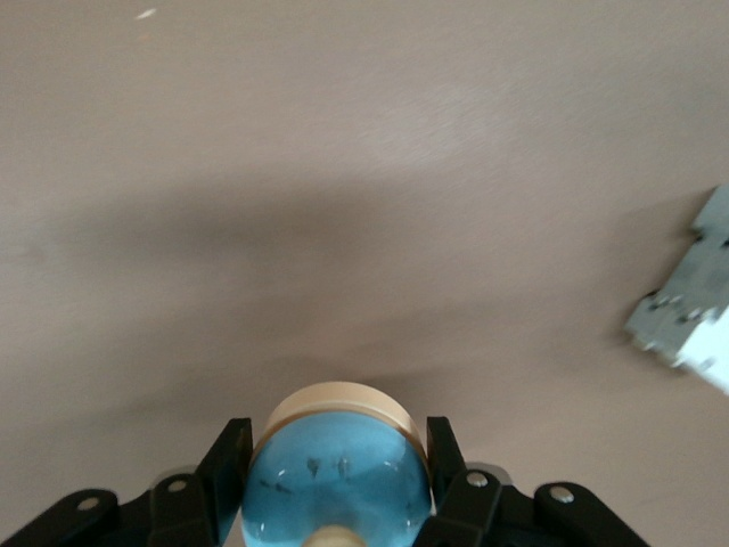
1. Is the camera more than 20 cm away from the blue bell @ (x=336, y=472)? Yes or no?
No
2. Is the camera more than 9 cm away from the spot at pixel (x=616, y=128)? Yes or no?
Yes
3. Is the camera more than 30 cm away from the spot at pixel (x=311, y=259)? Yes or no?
No
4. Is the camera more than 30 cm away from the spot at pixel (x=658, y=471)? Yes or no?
No
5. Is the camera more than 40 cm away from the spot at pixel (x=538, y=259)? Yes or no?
No
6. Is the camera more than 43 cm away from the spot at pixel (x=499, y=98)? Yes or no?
No
